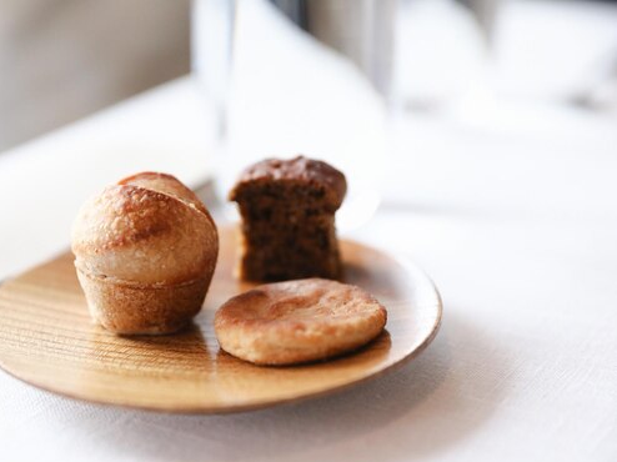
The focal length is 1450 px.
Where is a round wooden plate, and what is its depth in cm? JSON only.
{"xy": [190, 357], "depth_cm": 44.3}
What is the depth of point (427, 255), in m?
0.56
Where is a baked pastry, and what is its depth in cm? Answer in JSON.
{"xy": [297, 321], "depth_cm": 43.1}
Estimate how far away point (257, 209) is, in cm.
51.2
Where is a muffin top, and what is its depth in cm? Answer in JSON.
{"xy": [295, 177], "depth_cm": 49.9}
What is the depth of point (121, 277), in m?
0.46
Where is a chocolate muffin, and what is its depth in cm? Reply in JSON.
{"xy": [289, 220], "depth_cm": 51.0}
